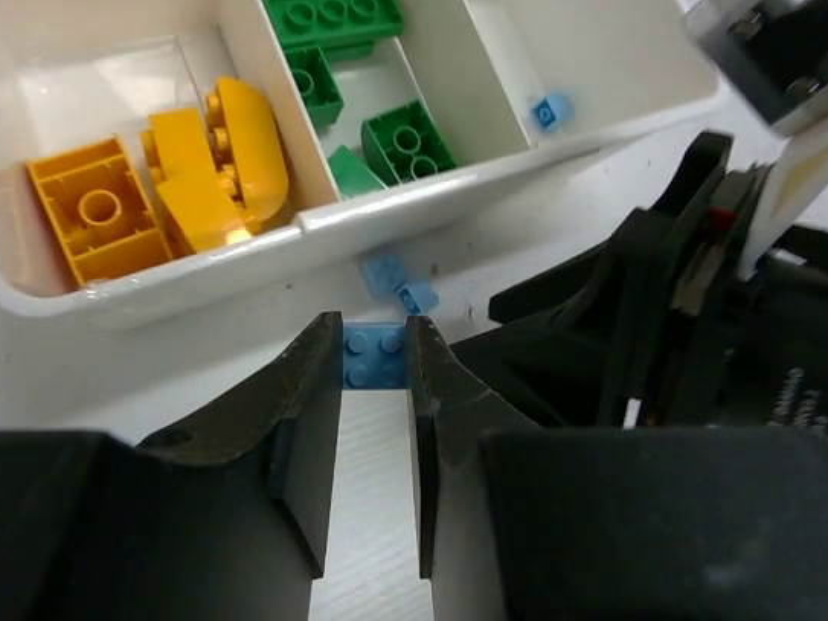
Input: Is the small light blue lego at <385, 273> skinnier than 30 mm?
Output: Yep.
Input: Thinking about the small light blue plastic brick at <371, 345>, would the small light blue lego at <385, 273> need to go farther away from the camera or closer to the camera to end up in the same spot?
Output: Closer.
